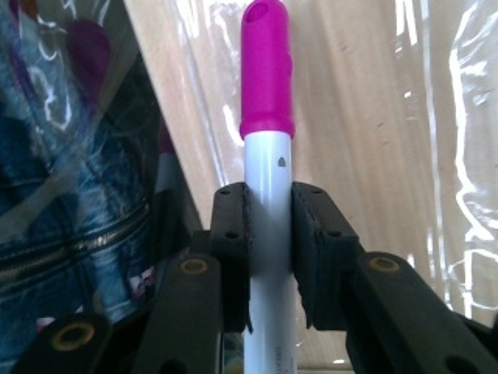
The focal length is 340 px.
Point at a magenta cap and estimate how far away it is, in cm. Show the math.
Location: (265, 42)
Edge pixels: (241, 69), (291, 69)
Apparent size = 291 - 241 = 50 px
True size ≈ 1.8 cm
Depth = focal length · true size / apparent size = 340 · 1.8 / 50 = 12.2 cm
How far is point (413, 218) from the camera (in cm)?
15.7
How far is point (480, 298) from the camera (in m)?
0.158
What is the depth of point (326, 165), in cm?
16.0
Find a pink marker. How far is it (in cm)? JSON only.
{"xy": [268, 128], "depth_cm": 10.6}
